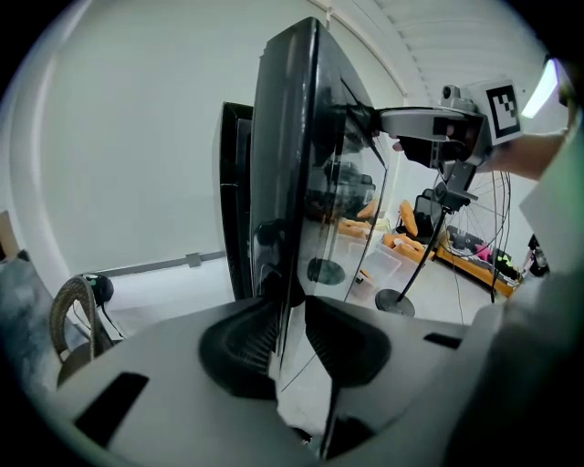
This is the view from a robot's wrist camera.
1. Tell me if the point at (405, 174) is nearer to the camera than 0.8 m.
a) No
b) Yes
a) No
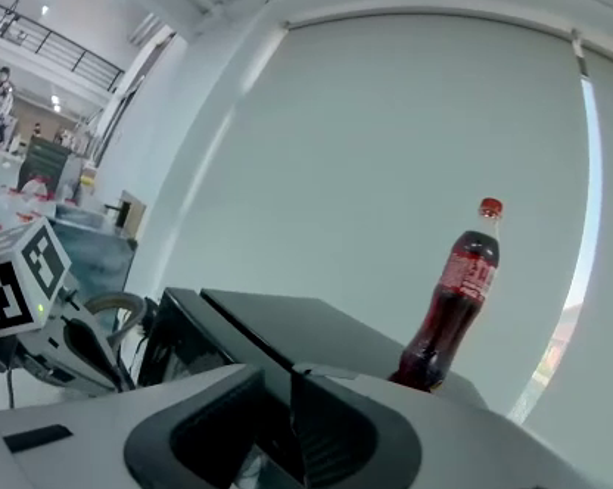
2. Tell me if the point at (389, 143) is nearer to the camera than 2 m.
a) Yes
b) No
a) Yes
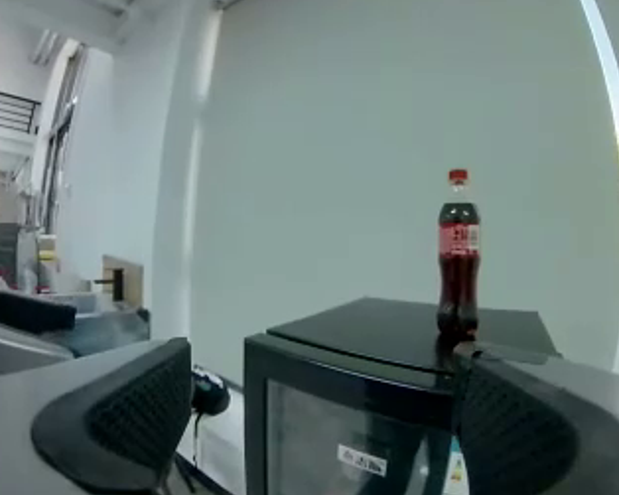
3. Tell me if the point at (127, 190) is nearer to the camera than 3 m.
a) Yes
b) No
a) Yes
